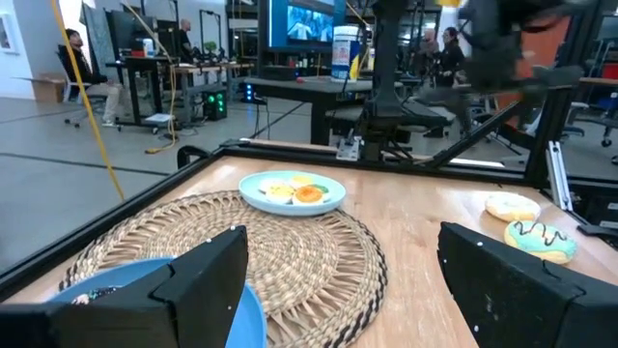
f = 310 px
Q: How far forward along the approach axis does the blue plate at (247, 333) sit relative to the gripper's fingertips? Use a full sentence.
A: The approach-axis offset between the TCP and the blue plate at (247, 333) is 9.8 cm.
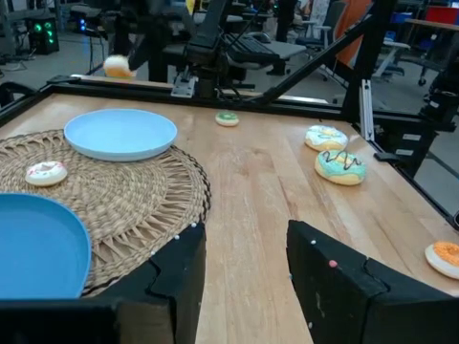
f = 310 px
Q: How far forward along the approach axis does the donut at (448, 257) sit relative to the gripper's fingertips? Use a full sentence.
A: The approach-axis offset between the TCP and the donut at (448, 257) is 19.4 cm.
